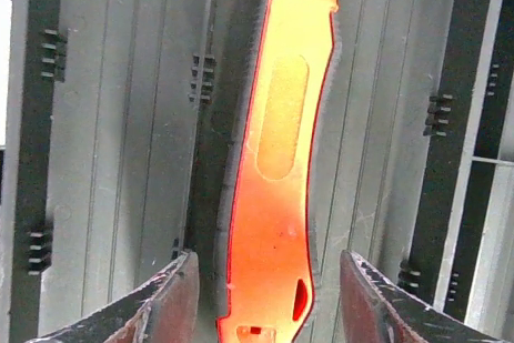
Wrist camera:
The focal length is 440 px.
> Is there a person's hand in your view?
No, there isn't.
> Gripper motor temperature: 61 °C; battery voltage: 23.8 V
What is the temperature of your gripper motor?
My gripper motor is at 61 °C.
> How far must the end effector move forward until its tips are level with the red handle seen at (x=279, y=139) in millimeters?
Estimated 34 mm.
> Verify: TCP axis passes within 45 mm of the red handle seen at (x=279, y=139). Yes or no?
yes
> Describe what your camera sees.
A long, bright orange-red piece with an oval recess and openings near its lower end lies on a grey, ridged surface. Black strips with small rib-like features run along the sides. Two dark gripper fingers reach in from the bottom of the view.
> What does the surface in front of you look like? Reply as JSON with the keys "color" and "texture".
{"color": "grey", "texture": "ridged with long parallel lines"}
